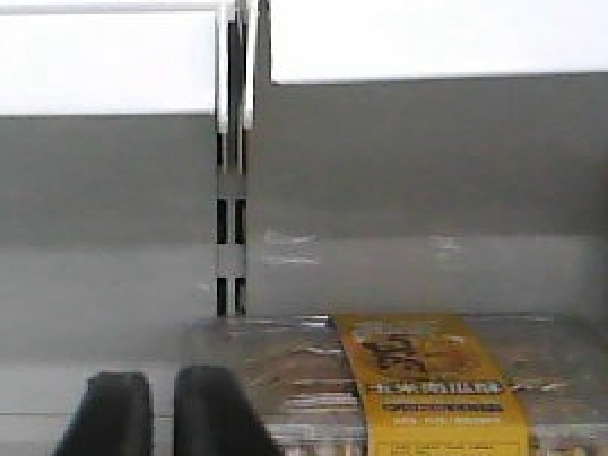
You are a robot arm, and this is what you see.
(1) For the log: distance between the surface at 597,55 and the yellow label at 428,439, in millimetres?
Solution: Best guess: 268 mm.
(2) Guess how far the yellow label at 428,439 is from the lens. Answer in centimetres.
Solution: Somewhere near 52.4 cm.
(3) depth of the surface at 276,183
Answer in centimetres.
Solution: 65.9 cm from the camera.
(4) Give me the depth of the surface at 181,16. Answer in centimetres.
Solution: Roughly 29.7 cm from the viewpoint.
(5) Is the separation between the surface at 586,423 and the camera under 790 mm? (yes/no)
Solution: Yes.
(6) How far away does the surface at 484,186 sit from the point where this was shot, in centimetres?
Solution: Maybe 66.7 cm.
